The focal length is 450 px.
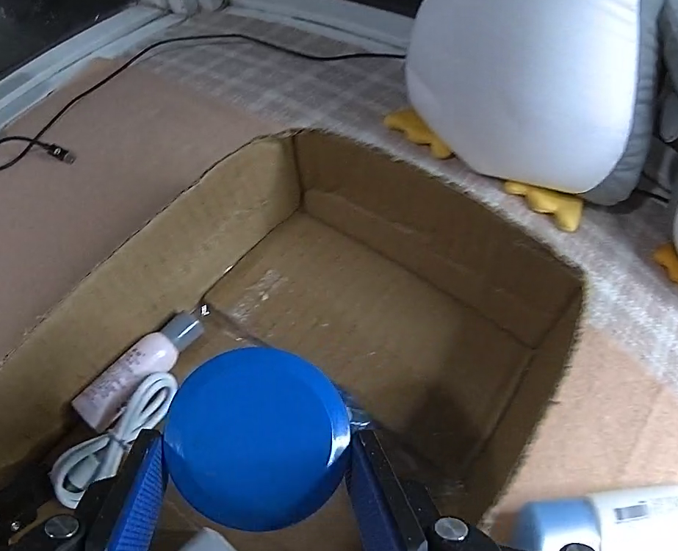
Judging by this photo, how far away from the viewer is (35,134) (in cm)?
34.6

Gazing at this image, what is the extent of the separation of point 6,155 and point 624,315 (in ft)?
1.667

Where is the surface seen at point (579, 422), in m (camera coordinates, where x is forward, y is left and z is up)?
(0.196, -0.123, -0.068)

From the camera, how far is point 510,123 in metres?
0.241

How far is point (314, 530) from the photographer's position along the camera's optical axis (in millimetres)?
164

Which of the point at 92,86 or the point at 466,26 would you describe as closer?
the point at 466,26

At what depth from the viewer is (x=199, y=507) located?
0.098 meters

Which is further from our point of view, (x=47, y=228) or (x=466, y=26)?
(x=47, y=228)

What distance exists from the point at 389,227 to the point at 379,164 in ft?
0.118

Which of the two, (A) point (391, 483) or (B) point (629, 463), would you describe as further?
(B) point (629, 463)

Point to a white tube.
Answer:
[628,522]

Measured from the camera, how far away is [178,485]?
0.327 feet

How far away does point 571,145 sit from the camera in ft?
0.765

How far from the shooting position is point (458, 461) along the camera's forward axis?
18.0cm

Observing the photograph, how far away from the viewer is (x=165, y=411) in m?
0.187

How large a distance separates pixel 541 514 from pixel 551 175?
0.194 meters

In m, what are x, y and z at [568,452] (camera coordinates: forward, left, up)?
(0.187, -0.115, -0.080)

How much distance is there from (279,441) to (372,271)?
0.471ft
